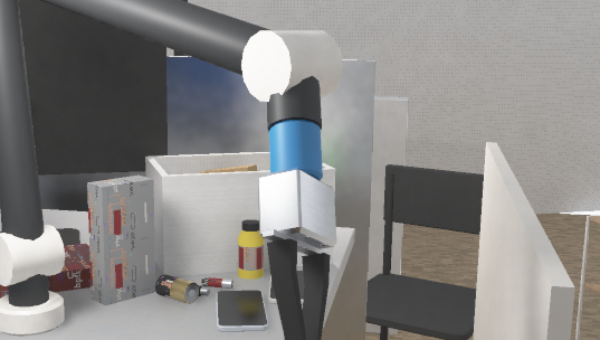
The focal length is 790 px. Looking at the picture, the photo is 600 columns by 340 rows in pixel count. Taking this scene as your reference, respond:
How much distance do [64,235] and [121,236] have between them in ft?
1.267

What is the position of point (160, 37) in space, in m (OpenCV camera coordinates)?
(-0.154, -0.146, 0.868)

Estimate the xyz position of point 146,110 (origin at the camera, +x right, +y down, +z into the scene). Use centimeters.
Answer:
(-28.7, -11.2, 146.8)

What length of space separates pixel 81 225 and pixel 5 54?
2.166ft

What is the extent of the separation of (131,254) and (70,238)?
0.347 m

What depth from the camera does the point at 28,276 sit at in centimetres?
104.2

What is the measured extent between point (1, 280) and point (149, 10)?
1.429 ft

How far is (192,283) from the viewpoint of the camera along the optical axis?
117.4cm

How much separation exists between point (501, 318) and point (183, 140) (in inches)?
41.21

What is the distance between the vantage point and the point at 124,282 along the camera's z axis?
117.9 centimetres

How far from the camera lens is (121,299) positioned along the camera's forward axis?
117.9 centimetres

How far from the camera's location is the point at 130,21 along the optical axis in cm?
88.4

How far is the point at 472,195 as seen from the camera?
260.4 centimetres

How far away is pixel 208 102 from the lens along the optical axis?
1923mm

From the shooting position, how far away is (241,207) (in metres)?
1.321

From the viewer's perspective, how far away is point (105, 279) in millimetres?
1153

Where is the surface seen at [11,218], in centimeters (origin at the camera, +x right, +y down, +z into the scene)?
(-38.3, 6.5, 103.3)
